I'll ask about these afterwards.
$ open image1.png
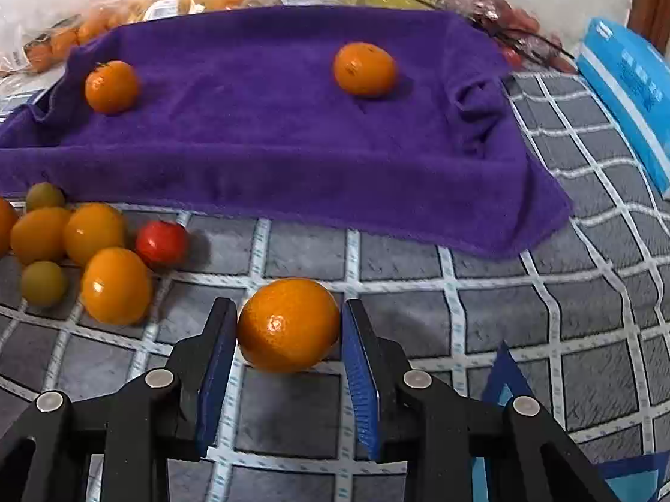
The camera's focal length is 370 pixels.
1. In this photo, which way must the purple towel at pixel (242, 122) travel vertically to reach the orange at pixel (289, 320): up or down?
Down.
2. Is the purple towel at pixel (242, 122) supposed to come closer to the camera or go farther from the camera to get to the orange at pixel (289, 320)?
Closer.
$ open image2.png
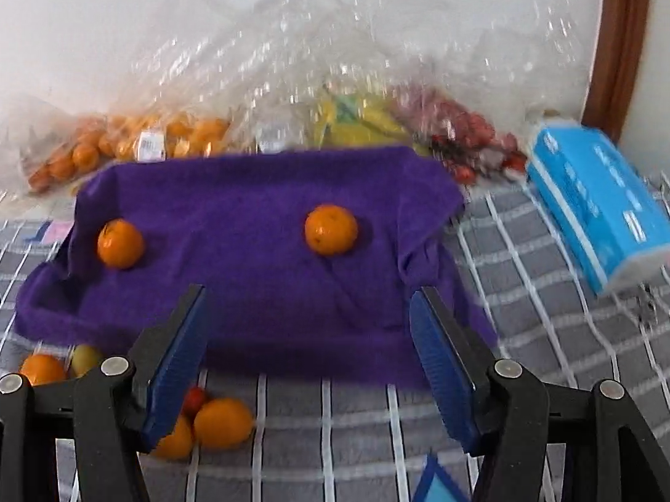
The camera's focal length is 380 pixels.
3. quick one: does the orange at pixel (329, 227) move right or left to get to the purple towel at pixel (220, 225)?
Left.
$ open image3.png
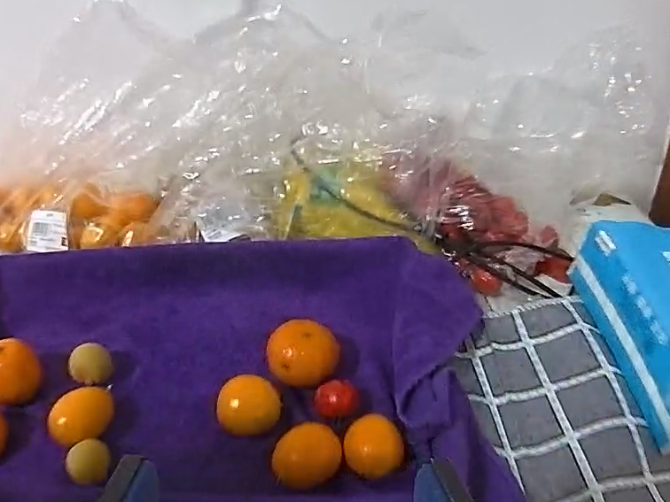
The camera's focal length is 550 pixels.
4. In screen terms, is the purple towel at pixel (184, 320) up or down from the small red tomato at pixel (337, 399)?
Up.
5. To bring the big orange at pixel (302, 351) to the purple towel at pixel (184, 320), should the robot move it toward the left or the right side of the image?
Left.
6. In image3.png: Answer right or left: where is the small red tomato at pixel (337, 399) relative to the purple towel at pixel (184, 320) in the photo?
Right.
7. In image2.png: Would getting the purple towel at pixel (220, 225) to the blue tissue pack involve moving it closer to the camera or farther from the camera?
Closer.
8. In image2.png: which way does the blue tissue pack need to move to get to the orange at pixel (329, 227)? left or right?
Left.
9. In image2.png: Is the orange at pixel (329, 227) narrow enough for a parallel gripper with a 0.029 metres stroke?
No.
